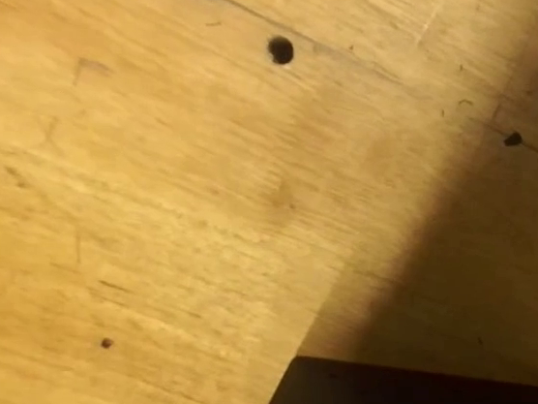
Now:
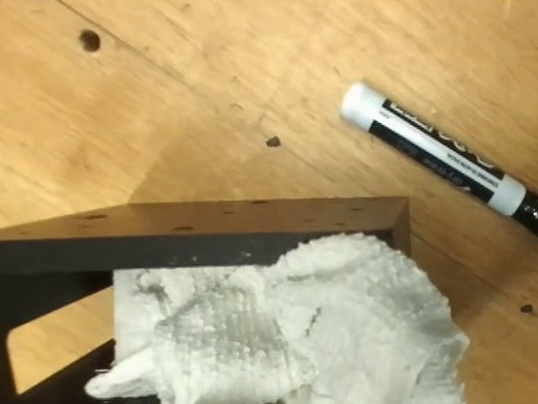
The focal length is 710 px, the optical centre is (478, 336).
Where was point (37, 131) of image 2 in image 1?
[229, 173]
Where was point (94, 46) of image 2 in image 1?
[286, 55]
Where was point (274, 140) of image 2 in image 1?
[513, 138]
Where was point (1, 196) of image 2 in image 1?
[196, 258]
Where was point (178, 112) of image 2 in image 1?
[395, 122]
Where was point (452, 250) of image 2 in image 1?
out of view
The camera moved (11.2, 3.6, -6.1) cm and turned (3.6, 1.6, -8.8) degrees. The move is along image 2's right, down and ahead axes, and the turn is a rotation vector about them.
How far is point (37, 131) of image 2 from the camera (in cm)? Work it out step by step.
Same point in image 1: (229, 173)
Lens distortion: small
Without the rotation = (229, 173) rotated by (-3.6, -1.6, 8.8) degrees = (235, 181)
Parallax in x = 235 - 37 = 198 px
Pixels from centre = 235 - 478 = -243 px
Depth = (focal length * move right - pixels from centre * move ahead) / parallax = (710 * 11.2 - (-243) * (-6.1)) / 198 = (7952 - 1482.3) / 198 = 6469.7 / 198 = 32.7 cm
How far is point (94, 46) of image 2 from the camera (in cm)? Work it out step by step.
Same point in image 1: (286, 55)
Lens distortion: small
Without the rotation = (286, 55) rotated by (-3.6, -1.6, 8.8) degrees = (311, 77)
Parallax in x = 311 - 94 = 217 px
Pixels from centre = 311 - 478 = -167 px
Depth = (focal length * move right - pixels from centre * move ahead) / parallax = (710 * 11.2 - (-167) * (-6.1)) / 217 = (7952 - 1018.7) / 217 = 6933.3 / 217 = 32.0 cm
